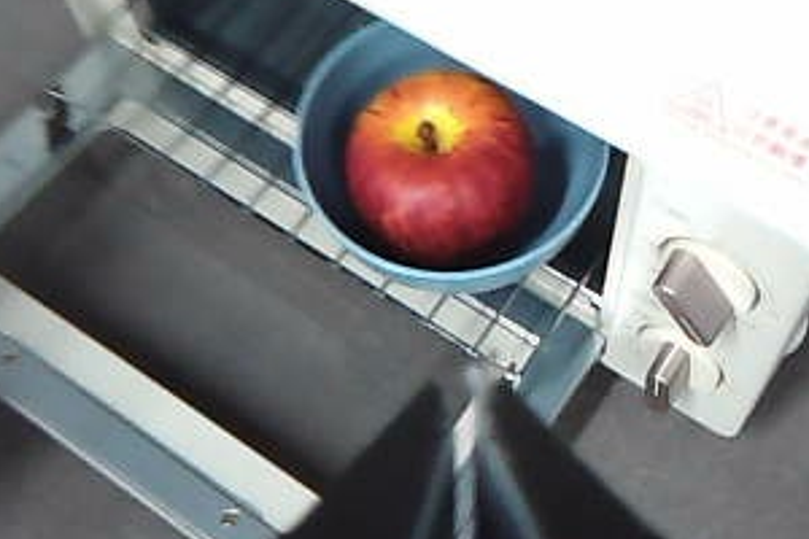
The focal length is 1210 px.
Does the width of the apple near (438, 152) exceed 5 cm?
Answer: Yes
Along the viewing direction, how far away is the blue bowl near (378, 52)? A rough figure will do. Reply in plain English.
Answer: It's about 47 cm away.
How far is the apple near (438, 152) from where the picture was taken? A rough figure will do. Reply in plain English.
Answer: I'd say 45 cm.
